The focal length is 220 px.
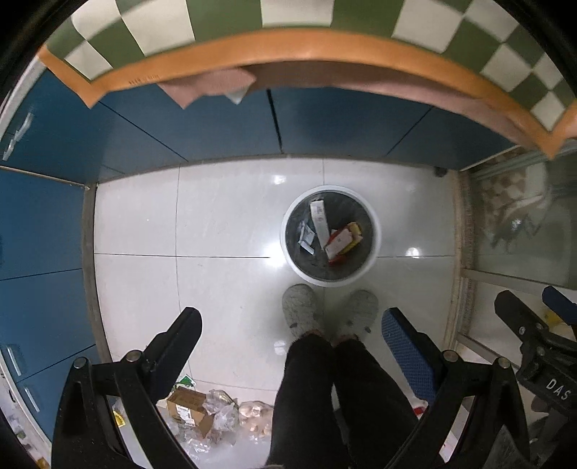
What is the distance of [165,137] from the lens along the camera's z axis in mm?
470

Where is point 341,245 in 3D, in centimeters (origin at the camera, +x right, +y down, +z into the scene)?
(15.6, 0.5, 63.4)

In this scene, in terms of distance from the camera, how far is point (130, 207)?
81.1 centimetres

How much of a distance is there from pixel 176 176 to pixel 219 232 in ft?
1.019

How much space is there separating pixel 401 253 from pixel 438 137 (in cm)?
45.4

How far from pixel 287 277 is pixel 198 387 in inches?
27.02

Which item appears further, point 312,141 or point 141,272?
point 141,272

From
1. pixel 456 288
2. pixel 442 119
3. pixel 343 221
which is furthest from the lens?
pixel 456 288

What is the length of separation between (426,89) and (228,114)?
38.4cm

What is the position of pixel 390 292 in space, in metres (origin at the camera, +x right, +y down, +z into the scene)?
(0.385, 0.183, 0.758)

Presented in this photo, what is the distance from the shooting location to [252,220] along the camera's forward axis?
78.3 centimetres

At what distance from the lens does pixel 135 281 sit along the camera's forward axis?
81.8 centimetres

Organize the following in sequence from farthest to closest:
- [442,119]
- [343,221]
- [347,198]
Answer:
[343,221], [347,198], [442,119]

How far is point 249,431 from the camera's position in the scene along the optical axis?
702mm

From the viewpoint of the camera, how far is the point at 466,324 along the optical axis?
0.694 metres

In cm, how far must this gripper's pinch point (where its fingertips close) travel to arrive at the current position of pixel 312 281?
38.9

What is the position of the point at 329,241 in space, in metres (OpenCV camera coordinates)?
(0.123, -0.008, 0.667)

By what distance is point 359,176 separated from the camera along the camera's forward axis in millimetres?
757

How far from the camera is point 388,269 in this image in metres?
0.757

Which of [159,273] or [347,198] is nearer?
[347,198]

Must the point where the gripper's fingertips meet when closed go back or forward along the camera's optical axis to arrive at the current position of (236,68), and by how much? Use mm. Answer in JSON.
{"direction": "forward", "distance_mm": 62}

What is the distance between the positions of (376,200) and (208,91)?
68.0cm

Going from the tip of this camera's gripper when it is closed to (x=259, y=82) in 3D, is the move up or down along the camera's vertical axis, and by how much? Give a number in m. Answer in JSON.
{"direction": "up", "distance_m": 0.257}

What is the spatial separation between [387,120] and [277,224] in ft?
1.647

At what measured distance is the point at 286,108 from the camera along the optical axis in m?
0.393

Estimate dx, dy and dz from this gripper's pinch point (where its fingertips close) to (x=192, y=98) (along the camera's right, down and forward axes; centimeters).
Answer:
(-13.8, -24.3, 11.3)

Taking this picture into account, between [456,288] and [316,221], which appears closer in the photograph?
[316,221]
